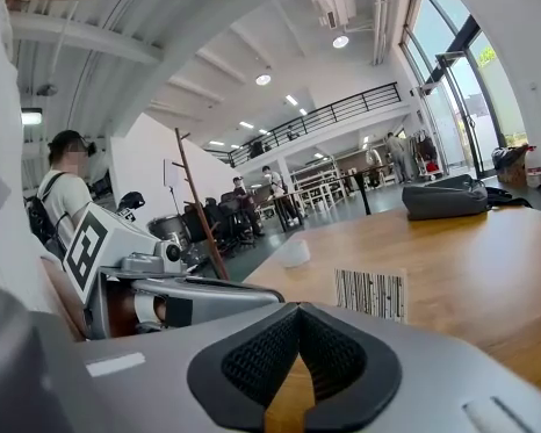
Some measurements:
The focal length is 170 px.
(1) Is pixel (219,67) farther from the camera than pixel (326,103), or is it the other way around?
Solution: pixel (326,103)
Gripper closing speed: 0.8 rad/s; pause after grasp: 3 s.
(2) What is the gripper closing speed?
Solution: 0.8 rad/s
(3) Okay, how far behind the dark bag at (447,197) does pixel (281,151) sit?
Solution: 5.48 m
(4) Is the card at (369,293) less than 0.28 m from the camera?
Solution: yes
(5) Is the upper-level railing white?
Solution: No, the railing is black.
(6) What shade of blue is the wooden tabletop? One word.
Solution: Brown
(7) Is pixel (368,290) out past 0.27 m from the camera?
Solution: no
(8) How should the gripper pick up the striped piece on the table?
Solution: Close the fingers gently on its edges so it doesn't bend or slip.
